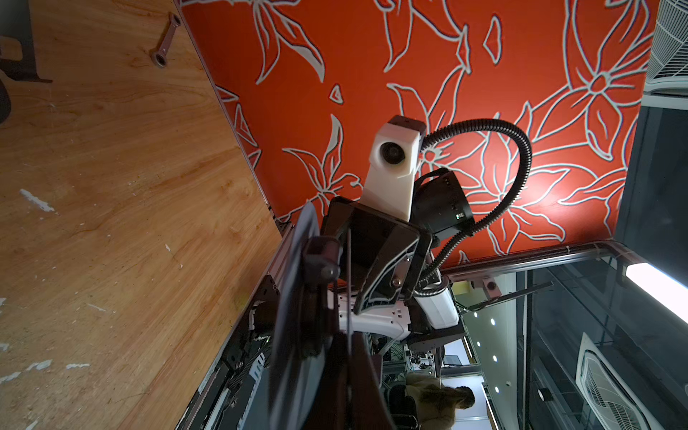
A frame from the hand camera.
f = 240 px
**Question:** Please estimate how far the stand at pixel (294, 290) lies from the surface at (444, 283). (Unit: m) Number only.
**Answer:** 0.351

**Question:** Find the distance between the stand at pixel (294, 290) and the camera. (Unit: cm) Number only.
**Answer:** 10.2

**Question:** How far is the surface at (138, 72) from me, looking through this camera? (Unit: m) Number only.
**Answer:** 0.373

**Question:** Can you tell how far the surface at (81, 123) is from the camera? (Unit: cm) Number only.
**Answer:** 28.7

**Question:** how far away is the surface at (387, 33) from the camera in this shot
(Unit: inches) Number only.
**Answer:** 21.3

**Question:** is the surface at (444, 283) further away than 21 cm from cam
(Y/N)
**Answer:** Y

